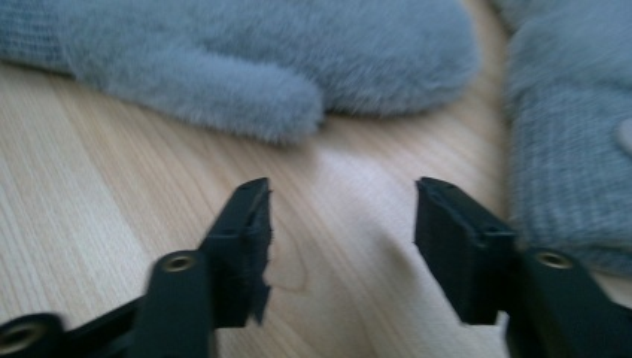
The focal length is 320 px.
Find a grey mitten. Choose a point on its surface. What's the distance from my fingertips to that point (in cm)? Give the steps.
Where the fingertips would meet: at (340, 203), depth ≈ 11.2 cm
Grey mitten: at (240, 64), depth ≈ 12.2 cm
Forward = object depth - fingertip depth = 12.2 - 11.2 = 1.0 cm
Right of the fingertips ≈ -3.7 cm
Down from the fingertips ≈ -5.2 cm
Total distance = √(forward² + right² + down²) = √(1.0² + (-3.7)² + (-5.2)²) = 6.5 cm
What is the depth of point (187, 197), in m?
0.12
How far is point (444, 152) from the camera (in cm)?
13.5
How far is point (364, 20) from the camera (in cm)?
12.4
